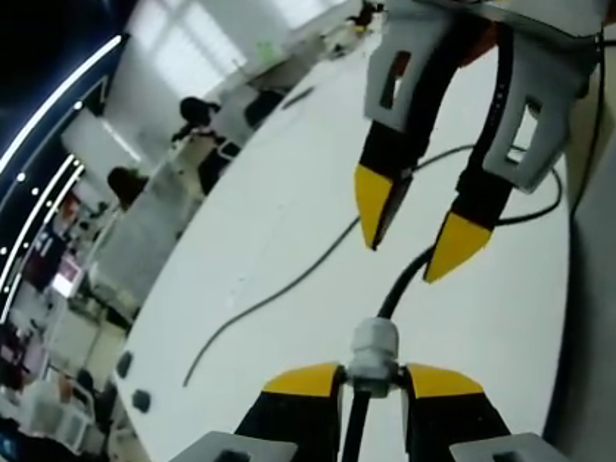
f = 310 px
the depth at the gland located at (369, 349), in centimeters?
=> ~11.1 centimeters
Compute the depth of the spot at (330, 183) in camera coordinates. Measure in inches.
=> ~26.2 inches
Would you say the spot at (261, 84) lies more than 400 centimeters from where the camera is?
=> Nope
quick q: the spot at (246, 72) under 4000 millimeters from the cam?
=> Yep
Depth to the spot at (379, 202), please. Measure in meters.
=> ~0.135 meters
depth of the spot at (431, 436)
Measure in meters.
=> ~0.057 meters
